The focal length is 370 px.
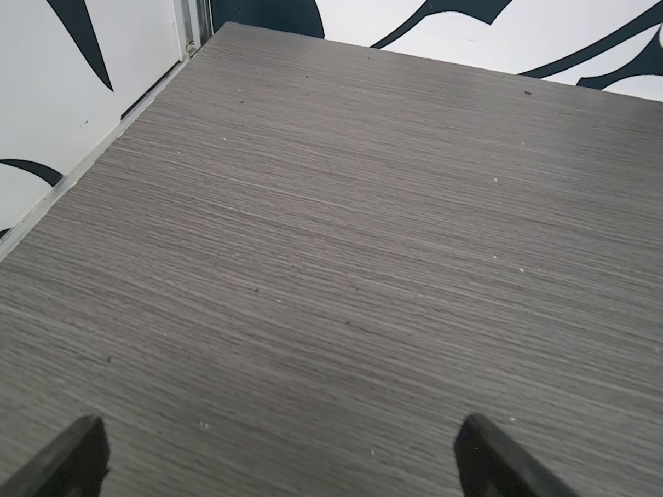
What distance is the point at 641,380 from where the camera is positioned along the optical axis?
201 mm

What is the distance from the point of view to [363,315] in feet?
0.653

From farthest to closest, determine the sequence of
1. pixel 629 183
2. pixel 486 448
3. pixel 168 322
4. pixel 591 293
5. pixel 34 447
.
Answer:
pixel 629 183 → pixel 591 293 → pixel 168 322 → pixel 34 447 → pixel 486 448

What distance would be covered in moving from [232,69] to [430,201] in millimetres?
219

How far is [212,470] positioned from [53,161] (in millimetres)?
276

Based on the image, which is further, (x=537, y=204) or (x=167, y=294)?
(x=537, y=204)

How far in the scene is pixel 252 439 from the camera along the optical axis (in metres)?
0.155

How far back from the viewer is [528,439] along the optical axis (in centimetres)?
17.5

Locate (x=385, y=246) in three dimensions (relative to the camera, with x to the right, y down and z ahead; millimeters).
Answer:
(30, -2, 229)

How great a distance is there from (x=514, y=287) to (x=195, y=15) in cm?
41.7

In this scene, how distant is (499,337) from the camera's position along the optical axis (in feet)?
0.667

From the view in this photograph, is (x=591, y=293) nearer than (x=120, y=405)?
No

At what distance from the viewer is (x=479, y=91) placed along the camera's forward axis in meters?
0.355

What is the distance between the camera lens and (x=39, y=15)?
0.765 feet

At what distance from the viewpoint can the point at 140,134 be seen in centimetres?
26.1

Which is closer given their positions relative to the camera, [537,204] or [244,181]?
[244,181]

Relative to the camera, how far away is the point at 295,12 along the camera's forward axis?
15.76 inches

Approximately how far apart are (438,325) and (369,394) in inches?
2.06

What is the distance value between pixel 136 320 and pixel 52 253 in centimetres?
7.1

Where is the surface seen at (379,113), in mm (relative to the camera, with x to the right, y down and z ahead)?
(38, -108, 318)

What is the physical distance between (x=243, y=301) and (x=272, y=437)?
0.209 feet

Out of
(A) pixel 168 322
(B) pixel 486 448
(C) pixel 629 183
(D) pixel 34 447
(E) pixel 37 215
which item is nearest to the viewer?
(B) pixel 486 448

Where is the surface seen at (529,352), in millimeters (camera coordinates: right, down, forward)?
(95, 47, 201)
